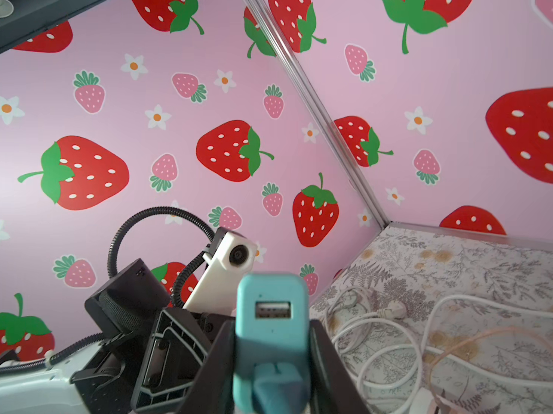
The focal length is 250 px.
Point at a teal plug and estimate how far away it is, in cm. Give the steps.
Position in the image: (271, 377)
Edges: (235, 346), (308, 349)
Span in pixels = √((308 − 235)² + (349 − 346)²) = 73 px
True span ≈ 2.4 cm
Distance from the camera = focal length × true span ÷ span in pixels = 250 × 2.4 ÷ 73 = 8.2 cm
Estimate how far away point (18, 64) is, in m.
0.58
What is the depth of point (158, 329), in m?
0.20
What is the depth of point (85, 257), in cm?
62.5
